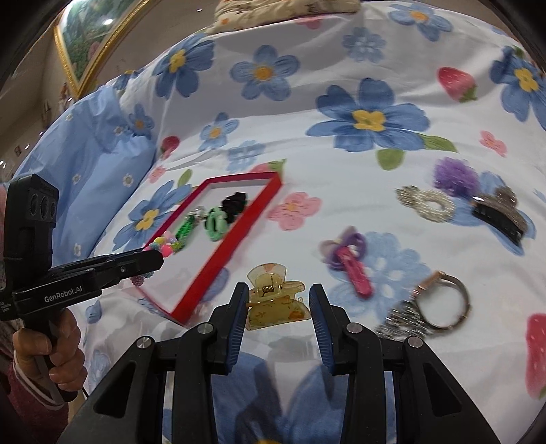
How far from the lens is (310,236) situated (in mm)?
266

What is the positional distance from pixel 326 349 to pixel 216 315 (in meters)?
0.051

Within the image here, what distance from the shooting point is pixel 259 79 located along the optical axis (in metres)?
0.440

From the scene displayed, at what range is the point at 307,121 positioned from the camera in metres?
0.460

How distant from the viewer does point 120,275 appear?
135 mm

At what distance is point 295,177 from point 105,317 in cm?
40.8

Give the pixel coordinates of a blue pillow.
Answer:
[96, 154]

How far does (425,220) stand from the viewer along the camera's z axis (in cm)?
21.1

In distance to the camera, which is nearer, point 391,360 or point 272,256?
point 391,360

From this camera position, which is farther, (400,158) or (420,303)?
(400,158)

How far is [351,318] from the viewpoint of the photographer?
179 mm

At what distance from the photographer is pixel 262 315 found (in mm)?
120

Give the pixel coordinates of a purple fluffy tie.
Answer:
(456,176)

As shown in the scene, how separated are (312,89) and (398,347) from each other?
545mm

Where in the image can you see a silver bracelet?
(440,304)

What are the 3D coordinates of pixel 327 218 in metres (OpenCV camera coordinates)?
(0.066, -0.021, 0.275)

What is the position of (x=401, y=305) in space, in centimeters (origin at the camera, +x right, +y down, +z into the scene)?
(11.8, 6.8, 16.6)

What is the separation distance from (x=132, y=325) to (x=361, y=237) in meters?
0.314

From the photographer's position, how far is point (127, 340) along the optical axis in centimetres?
20.0

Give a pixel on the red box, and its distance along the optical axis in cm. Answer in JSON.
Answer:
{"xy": [212, 266], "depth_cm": 26.2}

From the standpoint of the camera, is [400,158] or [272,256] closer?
[272,256]

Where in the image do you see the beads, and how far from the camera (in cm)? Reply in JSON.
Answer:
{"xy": [165, 248], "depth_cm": 18.3}
